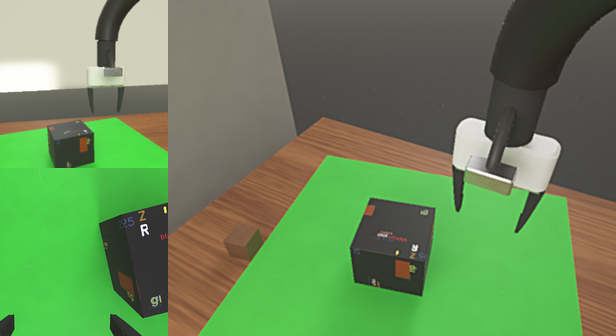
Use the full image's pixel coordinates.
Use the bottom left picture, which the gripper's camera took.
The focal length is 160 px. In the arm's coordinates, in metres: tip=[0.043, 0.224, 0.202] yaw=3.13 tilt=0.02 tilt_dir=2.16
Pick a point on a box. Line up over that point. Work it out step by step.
Box: pixel (146, 257)
Where the gripper would land: (61, 283)
Error right in the picture ≈ 0.081 m
Error up in the picture ≈ 0.051 m
Picture right, in the arm's axes = (cos(yaw), sin(yaw)) = (cos(3.13), sin(3.13)) = (-1.000, 0.012)
Picture up, in the arm's axes = (-sin(yaw), cos(yaw)) = (-0.012, -1.000)
Move = error right · picture right + error up · picture up = 0.081 · (-1.000, 0.012) + 0.051 · (-0.012, -1.000) = (-0.082, -0.050) m
Goal = tip + move = (0.043, 0.224) + (-0.082, -0.050) = (-0.039, 0.174) m
Length of the move = √((-0.082)² + (-0.050)²) = 0.096 m
Lined up before moving (within 0.02 m)? 0.096 ≥ 0.02, so no
